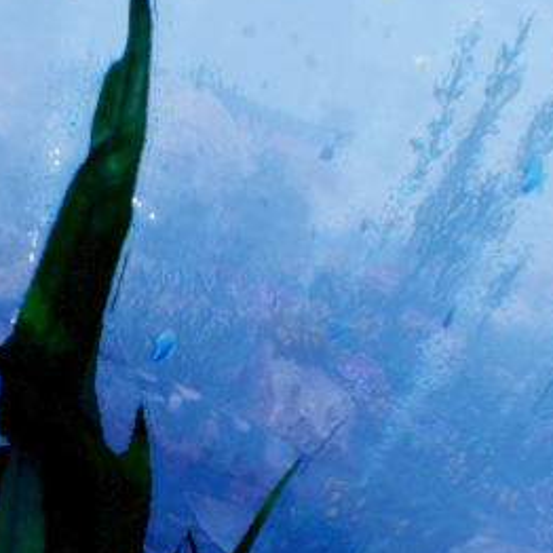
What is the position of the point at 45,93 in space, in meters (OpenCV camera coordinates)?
(-7.89, -5.95, 23.41)

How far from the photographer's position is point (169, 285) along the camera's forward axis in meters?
15.9

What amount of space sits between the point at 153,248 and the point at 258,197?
5367 millimetres

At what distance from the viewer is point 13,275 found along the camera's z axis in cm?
1111

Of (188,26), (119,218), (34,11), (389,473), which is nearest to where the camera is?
(119,218)

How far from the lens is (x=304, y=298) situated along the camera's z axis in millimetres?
16832

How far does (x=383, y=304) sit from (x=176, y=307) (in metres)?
5.14

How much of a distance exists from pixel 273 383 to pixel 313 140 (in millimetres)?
21576

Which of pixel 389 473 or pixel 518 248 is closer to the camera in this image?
pixel 389 473

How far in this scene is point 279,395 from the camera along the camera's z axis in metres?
12.3

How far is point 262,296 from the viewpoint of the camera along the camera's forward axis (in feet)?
51.1

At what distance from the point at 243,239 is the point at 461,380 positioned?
876 centimetres

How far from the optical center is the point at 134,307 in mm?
13438

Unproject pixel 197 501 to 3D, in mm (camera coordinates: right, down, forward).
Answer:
(-1186, 3366, 9604)

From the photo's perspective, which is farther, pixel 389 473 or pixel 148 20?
pixel 389 473

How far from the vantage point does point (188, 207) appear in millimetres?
22865

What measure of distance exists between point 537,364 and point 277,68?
110ft

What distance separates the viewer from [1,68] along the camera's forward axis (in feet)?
94.3

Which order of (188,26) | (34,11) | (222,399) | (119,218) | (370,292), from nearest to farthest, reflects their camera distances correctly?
(119,218)
(222,399)
(370,292)
(34,11)
(188,26)

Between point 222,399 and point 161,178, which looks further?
point 161,178

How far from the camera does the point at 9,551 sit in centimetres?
35

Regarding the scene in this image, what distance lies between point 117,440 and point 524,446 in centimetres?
1003

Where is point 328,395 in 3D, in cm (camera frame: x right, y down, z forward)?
(89, 223, 1236)
